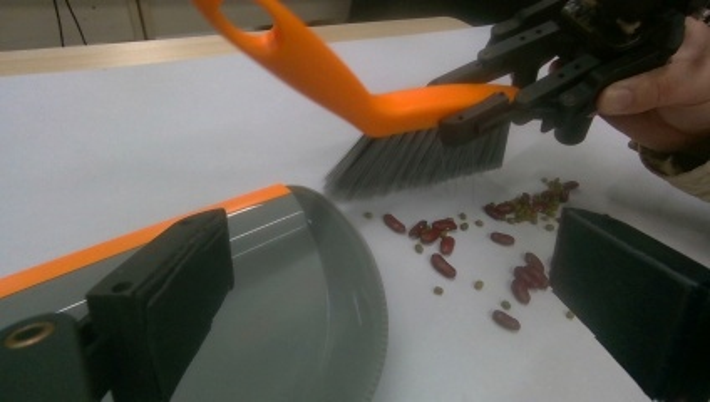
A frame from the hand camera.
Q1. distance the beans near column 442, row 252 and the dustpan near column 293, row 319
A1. approximately 10.2 cm

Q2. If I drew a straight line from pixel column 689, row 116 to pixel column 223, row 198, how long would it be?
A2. approximately 29.1 cm

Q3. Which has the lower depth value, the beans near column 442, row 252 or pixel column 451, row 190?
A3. the beans near column 442, row 252

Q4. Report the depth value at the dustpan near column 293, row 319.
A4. approximately 17.7 cm

